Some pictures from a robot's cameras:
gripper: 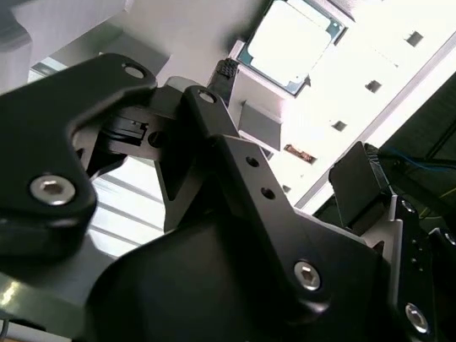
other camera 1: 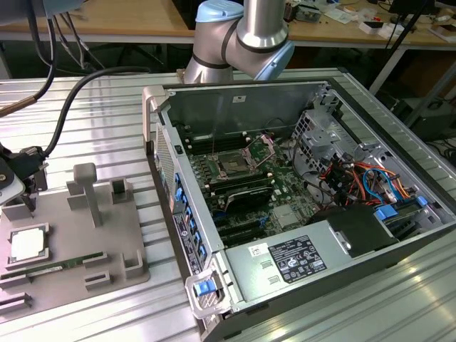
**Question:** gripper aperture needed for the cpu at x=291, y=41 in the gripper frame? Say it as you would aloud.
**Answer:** forty-three millimetres

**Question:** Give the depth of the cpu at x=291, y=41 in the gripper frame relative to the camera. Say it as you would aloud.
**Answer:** two hundred eleven millimetres

